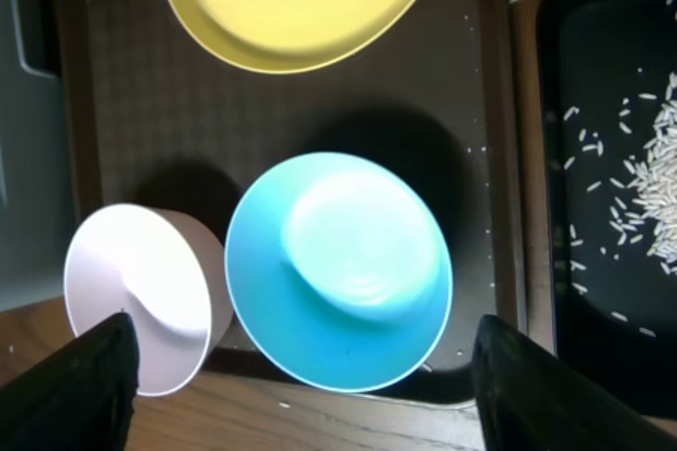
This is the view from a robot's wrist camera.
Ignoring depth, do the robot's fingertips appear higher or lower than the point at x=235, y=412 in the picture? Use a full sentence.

In the picture, the robot's fingertips appear higher than the point at x=235, y=412.

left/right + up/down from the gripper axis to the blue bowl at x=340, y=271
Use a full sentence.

The in-plane displacement from the gripper axis to the blue bowl at x=340, y=271 amounts to 2.3 centimetres right and 9.4 centimetres down.

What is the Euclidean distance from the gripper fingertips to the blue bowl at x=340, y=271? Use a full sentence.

The distance from the fingertips to the blue bowl at x=340, y=271 is 18.8 centimetres.

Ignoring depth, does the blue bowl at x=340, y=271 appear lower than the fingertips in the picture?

No.

